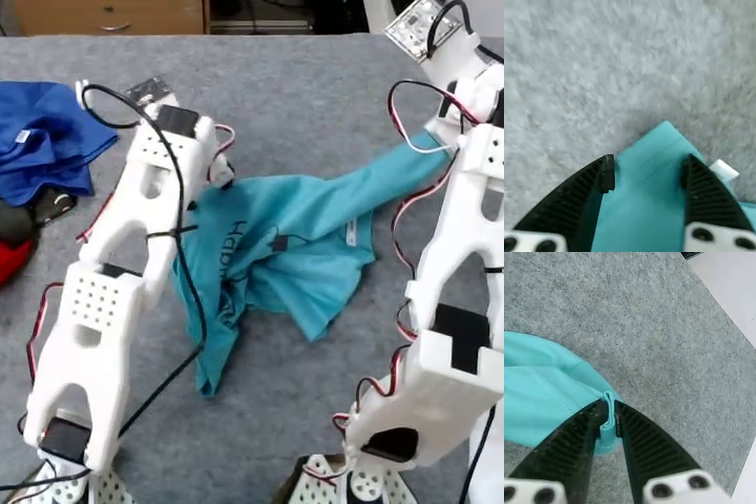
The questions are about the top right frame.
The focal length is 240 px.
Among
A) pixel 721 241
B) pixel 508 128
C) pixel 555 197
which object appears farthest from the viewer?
pixel 508 128

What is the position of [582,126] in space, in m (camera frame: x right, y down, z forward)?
(-0.026, 0.000, 0.132)

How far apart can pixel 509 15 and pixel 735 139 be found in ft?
0.454

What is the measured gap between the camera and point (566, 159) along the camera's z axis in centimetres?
13.8

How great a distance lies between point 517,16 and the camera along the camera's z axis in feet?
0.362

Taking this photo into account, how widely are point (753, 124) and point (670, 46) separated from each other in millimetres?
69

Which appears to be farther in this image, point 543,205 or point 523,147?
point 523,147

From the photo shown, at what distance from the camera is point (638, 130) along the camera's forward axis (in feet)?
0.449

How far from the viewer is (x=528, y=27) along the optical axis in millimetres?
113

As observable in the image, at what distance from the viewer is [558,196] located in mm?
95

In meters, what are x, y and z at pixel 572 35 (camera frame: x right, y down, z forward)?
(-0.028, -0.044, 0.116)

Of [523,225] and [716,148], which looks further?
[716,148]

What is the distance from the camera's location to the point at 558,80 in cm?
12.3

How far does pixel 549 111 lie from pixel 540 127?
1.1 centimetres

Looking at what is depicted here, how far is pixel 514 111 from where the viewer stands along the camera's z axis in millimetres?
126

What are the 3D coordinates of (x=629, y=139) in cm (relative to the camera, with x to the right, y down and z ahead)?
(0.0, 0.8, 13.8)

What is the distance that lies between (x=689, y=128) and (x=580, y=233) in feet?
0.279

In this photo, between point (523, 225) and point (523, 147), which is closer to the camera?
point (523, 225)

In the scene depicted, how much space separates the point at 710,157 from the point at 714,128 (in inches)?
0.77

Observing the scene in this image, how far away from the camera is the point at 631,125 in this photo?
0.135m

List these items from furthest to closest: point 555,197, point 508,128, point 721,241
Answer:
point 508,128 → point 555,197 → point 721,241

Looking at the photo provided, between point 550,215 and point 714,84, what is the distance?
104 mm

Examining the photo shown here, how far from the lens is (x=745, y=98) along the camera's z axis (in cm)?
13.7
